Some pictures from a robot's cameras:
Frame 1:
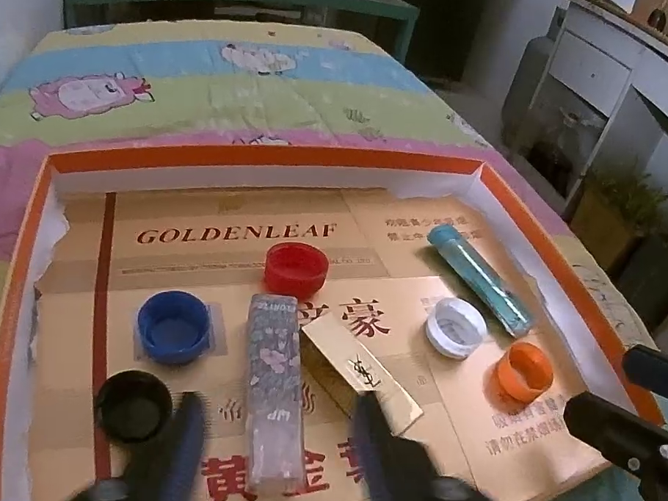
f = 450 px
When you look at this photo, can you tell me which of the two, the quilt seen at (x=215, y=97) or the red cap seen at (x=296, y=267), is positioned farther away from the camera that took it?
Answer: quilt
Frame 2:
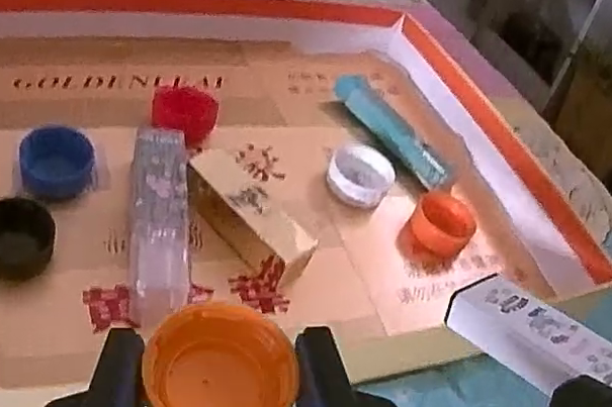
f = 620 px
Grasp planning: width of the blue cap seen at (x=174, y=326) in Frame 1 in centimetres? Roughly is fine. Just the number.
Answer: 3
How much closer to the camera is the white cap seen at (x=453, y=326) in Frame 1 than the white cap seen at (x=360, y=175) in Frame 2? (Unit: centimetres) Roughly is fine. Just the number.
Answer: 7
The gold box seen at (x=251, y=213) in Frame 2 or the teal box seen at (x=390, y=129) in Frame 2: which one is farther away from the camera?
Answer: teal box
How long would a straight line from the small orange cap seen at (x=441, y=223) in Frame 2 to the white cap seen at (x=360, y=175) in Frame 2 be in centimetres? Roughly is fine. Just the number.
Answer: 4
